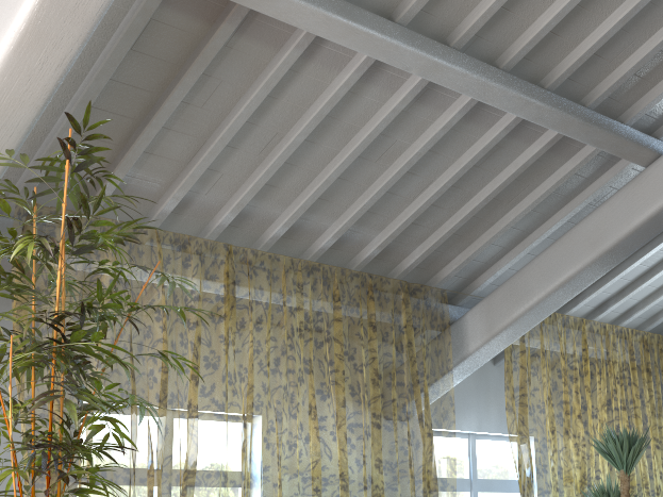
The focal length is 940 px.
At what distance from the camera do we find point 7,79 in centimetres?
374

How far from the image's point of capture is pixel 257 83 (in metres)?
5.01

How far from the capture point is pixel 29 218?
15956 millimetres

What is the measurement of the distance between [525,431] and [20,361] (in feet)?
48.3

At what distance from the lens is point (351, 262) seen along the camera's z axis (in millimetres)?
6756

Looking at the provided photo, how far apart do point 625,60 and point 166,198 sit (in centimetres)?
289

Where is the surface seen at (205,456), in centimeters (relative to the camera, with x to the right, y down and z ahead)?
(-137, 227, 1023)

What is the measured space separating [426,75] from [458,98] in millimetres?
707

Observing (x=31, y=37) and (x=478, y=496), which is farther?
(x=478, y=496)

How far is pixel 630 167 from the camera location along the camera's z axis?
681 centimetres

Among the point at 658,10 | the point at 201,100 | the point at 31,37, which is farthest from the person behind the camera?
the point at 658,10

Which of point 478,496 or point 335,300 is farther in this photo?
point 335,300

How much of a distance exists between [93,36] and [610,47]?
3.08 metres

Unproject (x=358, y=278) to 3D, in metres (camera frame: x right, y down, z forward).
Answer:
(0.32, 0.37, 11.65)

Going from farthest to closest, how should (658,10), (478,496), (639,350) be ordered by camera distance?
(639,350) → (478,496) → (658,10)

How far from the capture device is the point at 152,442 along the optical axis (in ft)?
32.8

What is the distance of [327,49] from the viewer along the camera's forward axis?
5012mm

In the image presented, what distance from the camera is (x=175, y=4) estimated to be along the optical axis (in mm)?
4449

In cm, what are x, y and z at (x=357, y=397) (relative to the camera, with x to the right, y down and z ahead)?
(30, 179, 1139)

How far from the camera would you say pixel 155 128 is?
4975 mm

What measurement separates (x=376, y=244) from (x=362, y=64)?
70.5 inches

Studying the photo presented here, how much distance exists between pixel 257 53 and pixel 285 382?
501 centimetres

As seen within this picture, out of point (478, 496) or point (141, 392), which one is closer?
point (478, 496)
